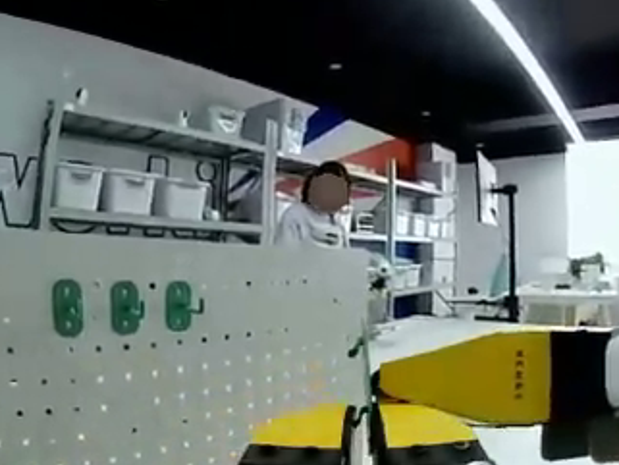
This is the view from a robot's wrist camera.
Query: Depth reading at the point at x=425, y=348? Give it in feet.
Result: around 4.7ft
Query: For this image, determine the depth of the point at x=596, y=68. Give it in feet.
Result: around 10.2ft
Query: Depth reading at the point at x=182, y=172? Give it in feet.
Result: around 10.1ft
